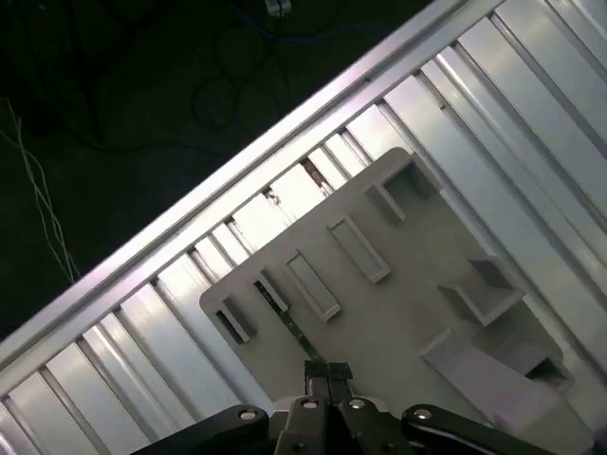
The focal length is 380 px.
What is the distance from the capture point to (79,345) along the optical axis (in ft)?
1.025

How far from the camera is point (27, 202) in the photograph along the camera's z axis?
1.158 m

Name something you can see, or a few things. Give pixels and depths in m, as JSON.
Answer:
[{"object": "tray", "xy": [408, 295], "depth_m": 0.297}]

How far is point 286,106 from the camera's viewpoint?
3.733 feet

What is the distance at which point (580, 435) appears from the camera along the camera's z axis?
15.7 centimetres

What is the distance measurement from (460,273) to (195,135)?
3.317 ft

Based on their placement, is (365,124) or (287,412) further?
(365,124)

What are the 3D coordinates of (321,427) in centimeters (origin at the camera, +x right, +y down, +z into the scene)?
(0.5, 5.2, 10.0)

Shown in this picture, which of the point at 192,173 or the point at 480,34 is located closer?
the point at 480,34

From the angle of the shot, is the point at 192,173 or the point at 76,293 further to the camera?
the point at 192,173

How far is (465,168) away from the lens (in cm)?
30.8

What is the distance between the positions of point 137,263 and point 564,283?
1.155 feet

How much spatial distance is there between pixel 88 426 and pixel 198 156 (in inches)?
36.49

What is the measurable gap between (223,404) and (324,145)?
229 mm

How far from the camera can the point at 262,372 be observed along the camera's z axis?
0.299m

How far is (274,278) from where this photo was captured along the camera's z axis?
0.980 feet

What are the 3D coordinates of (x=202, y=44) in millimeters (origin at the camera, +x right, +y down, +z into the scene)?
(-305, -581, 1146)

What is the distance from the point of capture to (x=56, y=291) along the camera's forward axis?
114.3 centimetres
